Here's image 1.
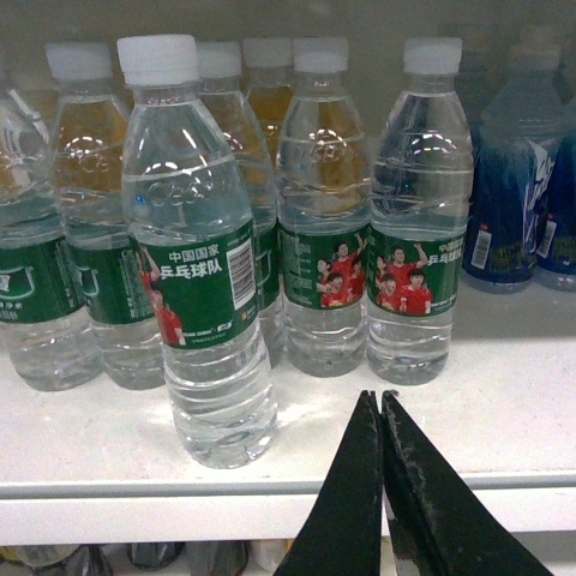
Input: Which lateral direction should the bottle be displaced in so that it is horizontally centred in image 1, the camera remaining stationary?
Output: right
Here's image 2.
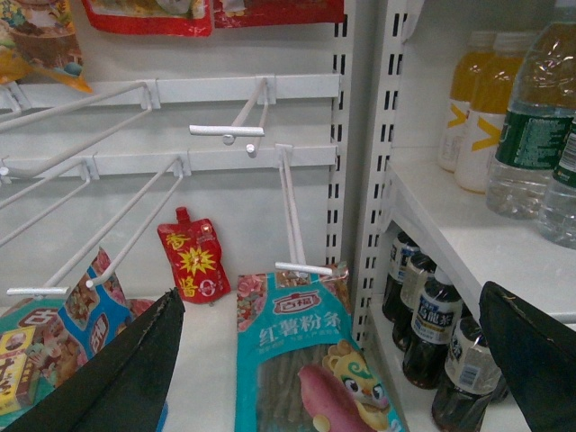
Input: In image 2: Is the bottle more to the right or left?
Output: right
